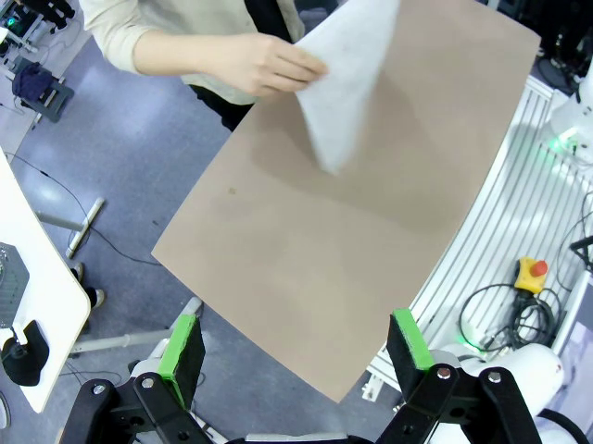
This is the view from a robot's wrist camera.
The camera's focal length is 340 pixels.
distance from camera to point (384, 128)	30.4 in.
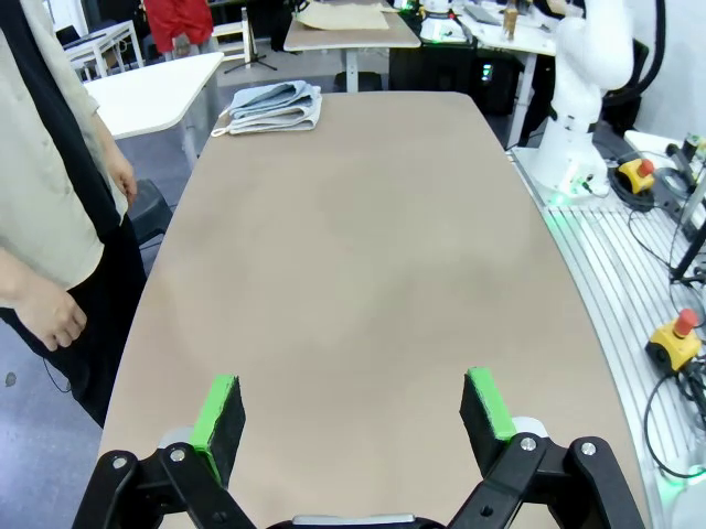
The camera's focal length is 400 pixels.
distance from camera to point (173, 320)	18.8 in.
